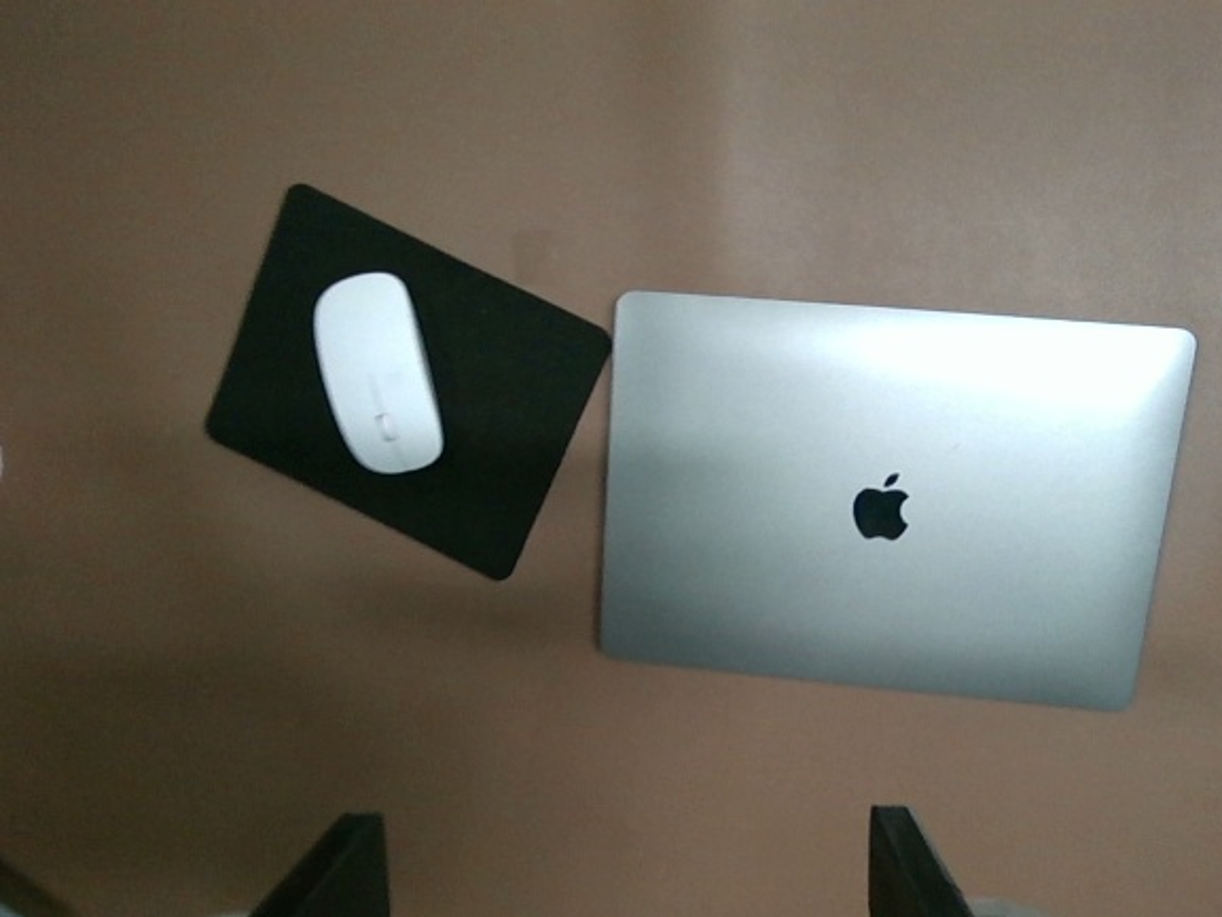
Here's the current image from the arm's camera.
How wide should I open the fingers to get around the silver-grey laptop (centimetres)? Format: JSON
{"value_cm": 20.8}
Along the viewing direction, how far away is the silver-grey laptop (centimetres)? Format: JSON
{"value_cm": 44.9}
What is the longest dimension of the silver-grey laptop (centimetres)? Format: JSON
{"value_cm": 30.1}
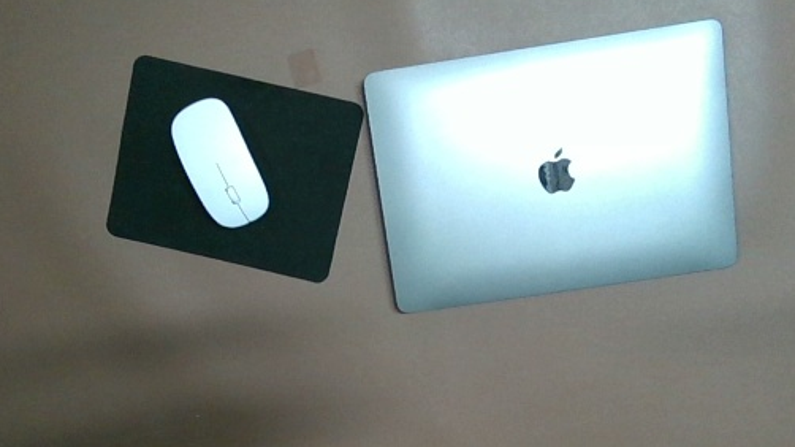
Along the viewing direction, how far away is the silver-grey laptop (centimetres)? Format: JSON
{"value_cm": 52.6}
